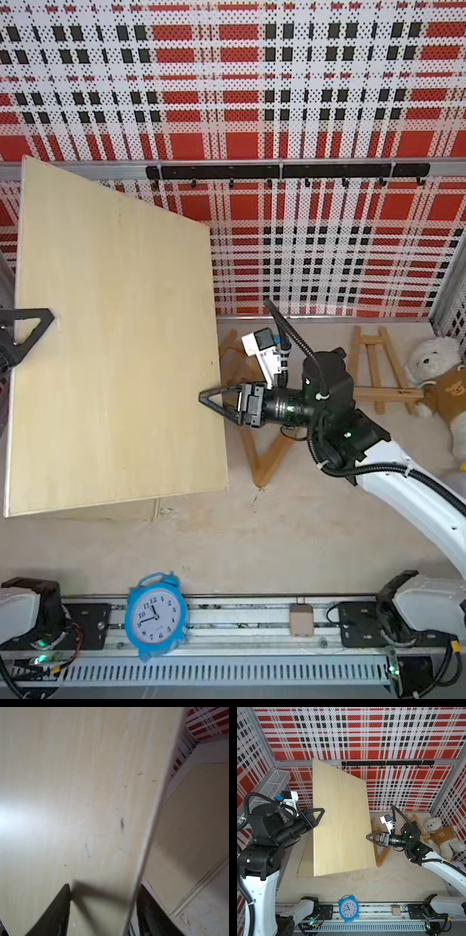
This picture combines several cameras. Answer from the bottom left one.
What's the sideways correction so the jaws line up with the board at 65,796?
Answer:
0.027 m to the left.
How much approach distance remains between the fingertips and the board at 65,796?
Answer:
0.028 m.
